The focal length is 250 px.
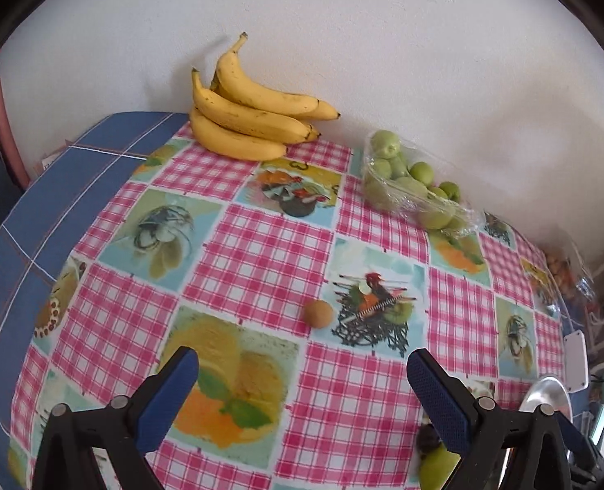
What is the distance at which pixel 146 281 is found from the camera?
211 millimetres

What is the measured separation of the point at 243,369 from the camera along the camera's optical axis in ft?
0.605

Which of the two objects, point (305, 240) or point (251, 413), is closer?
point (251, 413)

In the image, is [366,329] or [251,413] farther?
[366,329]

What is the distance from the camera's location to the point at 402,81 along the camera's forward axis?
0.304 meters

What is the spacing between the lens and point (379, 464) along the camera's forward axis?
14.7 centimetres

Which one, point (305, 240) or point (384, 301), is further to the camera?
point (305, 240)

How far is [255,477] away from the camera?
5.11 inches

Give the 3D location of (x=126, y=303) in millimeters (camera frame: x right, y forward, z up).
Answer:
(-169, 194, -51)

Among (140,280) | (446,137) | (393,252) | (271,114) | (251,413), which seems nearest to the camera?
(251,413)

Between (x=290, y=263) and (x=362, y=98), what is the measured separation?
289mm

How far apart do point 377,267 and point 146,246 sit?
9.97 inches

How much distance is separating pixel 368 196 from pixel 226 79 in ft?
0.840

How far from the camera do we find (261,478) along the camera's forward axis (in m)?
0.130

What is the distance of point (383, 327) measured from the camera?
0.746ft

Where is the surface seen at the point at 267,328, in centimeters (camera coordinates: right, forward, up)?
(-3.0, 20.9, -7.2)

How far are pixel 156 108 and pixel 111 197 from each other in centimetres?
27.7

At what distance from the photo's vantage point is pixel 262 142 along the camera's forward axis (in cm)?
32.3

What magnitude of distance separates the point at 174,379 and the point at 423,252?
0.980ft

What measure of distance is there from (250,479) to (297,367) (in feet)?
0.353

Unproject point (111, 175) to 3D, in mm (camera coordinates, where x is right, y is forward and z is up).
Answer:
(-285, 290, 115)

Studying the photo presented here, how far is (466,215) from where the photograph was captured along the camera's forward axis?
0.907 ft

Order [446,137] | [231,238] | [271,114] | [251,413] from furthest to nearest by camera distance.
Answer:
[446,137] → [271,114] → [231,238] → [251,413]
